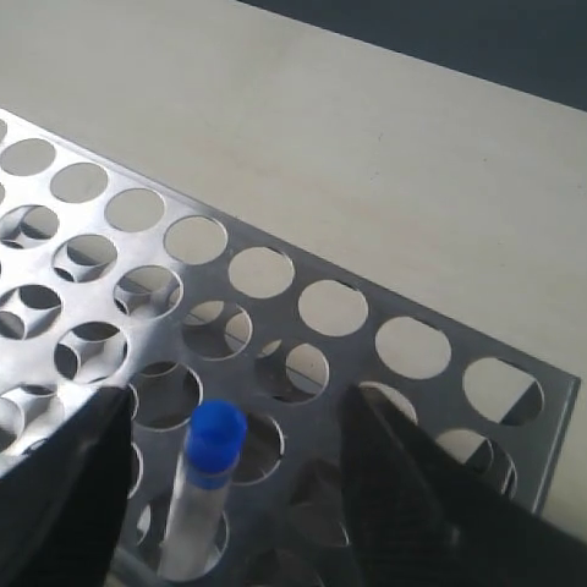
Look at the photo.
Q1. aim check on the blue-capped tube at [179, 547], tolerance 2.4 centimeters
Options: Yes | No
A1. No

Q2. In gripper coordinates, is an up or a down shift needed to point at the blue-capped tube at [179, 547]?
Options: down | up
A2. down

